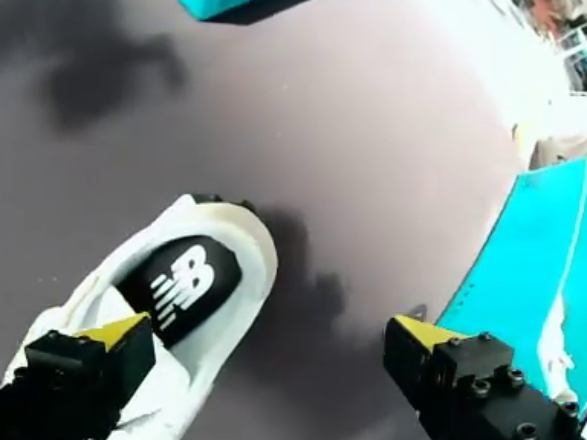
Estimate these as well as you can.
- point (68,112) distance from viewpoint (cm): 21.4
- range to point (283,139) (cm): 28.5
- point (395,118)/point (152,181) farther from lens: point (395,118)
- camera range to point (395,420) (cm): 30.8
